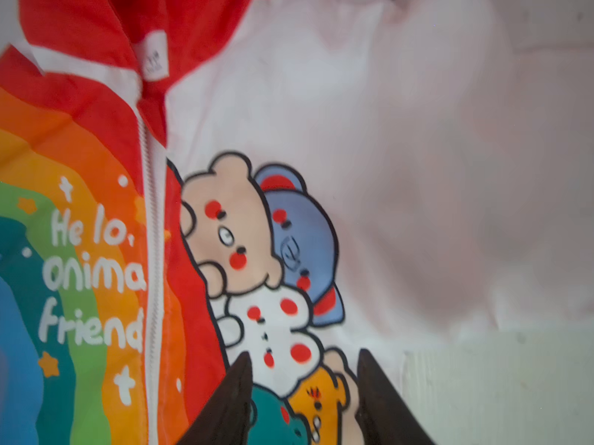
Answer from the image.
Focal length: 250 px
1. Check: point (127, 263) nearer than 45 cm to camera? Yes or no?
Yes
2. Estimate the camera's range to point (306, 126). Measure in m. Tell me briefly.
In this image, the depth of point (306, 126) is roughly 0.162 m.
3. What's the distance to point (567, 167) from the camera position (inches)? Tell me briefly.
The depth of point (567, 167) is 5.3 in.
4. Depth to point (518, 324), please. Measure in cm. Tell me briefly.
Looking through the camera, point (518, 324) is about 14.2 cm away.
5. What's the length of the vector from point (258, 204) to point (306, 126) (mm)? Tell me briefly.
Point (306, 126) lies at a distance from point (258, 204) of about 59 mm.
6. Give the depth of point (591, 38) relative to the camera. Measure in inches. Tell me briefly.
The range from the camera to point (591, 38) is 5.2 in.
